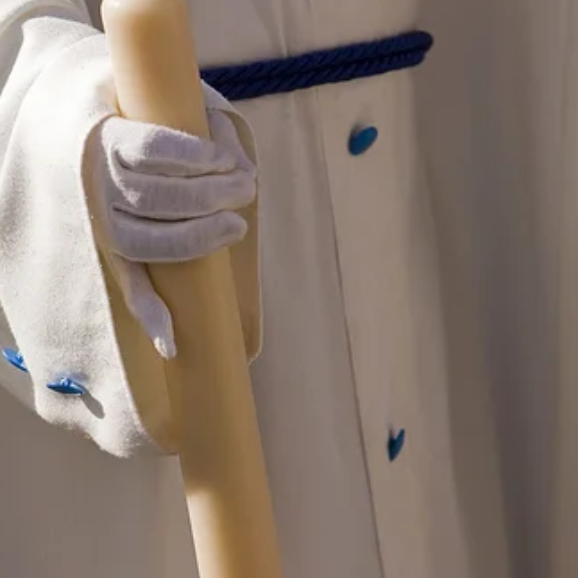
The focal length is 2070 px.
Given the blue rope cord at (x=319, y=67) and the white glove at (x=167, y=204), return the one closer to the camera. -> the white glove
